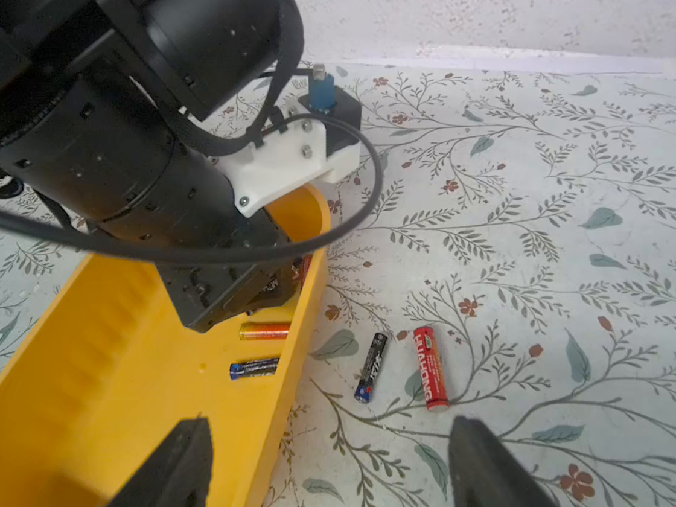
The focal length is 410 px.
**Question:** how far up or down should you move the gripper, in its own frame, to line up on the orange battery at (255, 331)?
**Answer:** Down by 11 centimeters

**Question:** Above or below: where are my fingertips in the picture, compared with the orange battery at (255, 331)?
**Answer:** Below

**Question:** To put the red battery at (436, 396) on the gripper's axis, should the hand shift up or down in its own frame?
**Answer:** Down

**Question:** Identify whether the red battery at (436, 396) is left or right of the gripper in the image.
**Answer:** Right

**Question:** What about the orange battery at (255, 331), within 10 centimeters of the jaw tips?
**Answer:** No

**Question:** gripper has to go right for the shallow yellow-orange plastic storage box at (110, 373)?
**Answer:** No

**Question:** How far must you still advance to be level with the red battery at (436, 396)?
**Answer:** 11 centimeters

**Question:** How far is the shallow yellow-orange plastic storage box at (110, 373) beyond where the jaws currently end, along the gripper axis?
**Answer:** 15 centimeters

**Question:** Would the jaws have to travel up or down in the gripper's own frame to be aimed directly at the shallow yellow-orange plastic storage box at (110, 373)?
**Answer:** Down

